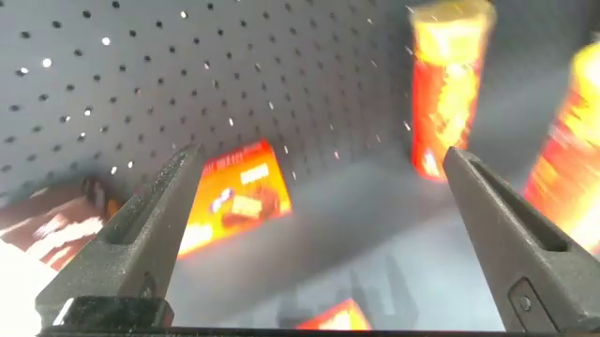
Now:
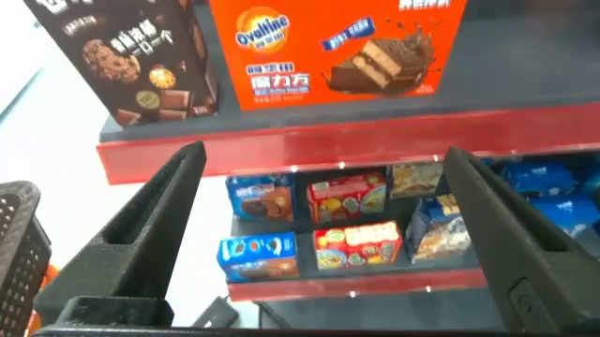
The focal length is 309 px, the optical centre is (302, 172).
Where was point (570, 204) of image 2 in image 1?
hidden
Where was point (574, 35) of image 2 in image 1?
[463, 246]
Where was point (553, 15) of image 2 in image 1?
[439, 219]
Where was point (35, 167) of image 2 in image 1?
out of view
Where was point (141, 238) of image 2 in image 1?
on the gripper
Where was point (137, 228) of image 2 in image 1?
on the gripper
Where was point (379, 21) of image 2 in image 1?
out of view
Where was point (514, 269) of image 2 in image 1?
on the gripper
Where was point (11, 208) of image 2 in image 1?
out of view
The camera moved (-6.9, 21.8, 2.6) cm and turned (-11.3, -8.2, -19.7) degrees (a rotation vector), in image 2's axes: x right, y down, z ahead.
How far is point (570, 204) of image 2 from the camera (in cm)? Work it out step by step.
In image 1: hidden, so can't triangulate
Depth by eye ≈ 49.7 cm
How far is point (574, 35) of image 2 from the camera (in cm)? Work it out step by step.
In image 1: (463, 246)
Lens distortion: small
With the camera's turn undone = (463, 246) rotated by (11.3, 8.2, 19.7) degrees = (488, 247)
Shift in y = 247 - 35 = 212 px
Pixels from centre = 247 - 172 = 75 px
Depth = (focal length · move down - pixels from centre · move ahead) / shift = (309 · 21.8 - 75 · 2.6) / 212 = (6736.2 - 195) / 212 = 6541.2 / 212 = 30.9 cm
